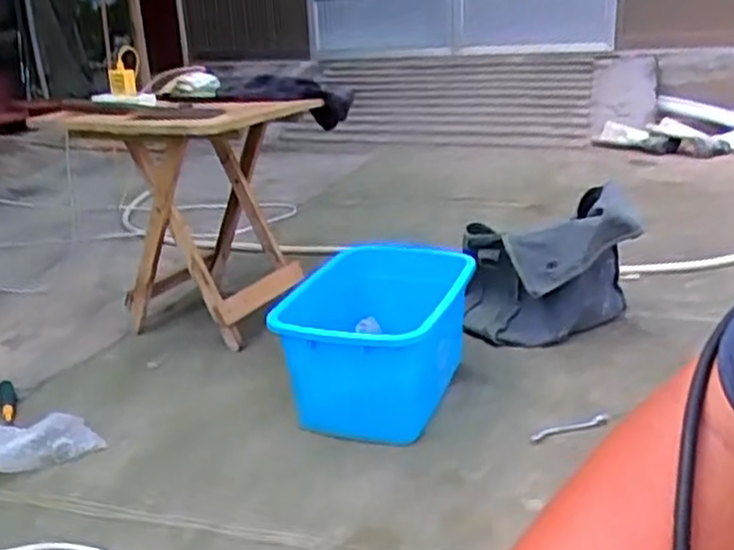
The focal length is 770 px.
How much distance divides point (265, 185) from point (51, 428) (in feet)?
5.303

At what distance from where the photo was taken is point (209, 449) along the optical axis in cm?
122.8

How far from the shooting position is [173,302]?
1689 mm

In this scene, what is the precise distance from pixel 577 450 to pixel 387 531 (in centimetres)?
34.3

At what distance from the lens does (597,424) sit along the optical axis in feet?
4.017

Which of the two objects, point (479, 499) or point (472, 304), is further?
point (472, 304)

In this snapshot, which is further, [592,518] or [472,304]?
[472,304]

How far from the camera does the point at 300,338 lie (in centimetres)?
116.3

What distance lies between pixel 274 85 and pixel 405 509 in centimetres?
90.4

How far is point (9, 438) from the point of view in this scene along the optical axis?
119.4 centimetres

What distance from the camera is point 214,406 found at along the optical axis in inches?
53.89

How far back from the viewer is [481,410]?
1316mm

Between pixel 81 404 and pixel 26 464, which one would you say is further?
pixel 81 404

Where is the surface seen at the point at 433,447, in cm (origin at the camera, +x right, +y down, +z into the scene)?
(10.3, 27.0, 120.3)

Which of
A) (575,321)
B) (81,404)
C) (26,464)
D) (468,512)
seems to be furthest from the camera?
(575,321)

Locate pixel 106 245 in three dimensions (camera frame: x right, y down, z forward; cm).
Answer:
(-75.4, -8.5, 221.4)

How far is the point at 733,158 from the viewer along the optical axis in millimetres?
2562

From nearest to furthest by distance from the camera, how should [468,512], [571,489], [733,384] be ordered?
1. [733,384]
2. [571,489]
3. [468,512]

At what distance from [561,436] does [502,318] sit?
351 mm

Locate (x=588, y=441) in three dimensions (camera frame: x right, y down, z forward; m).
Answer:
(0.346, 0.261, 1.204)

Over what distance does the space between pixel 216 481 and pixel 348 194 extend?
1486 mm

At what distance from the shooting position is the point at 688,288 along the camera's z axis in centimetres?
169.5

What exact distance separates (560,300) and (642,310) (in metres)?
0.233
